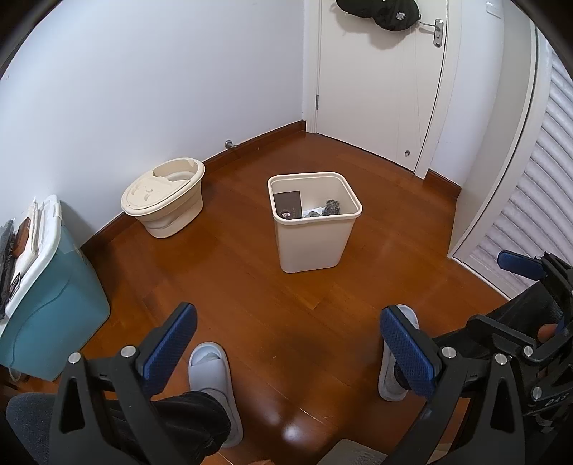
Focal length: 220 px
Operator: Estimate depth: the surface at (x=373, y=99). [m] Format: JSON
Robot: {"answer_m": 1.037}
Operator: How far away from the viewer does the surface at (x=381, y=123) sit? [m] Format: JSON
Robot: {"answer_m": 1.113}
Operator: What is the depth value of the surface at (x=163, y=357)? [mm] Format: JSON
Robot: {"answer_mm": 72}
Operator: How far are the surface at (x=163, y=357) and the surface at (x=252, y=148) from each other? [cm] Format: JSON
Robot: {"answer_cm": 133.8}
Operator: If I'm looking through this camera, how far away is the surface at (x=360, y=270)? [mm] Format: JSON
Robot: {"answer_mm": 710}
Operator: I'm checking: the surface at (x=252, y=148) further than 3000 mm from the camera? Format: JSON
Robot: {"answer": false}
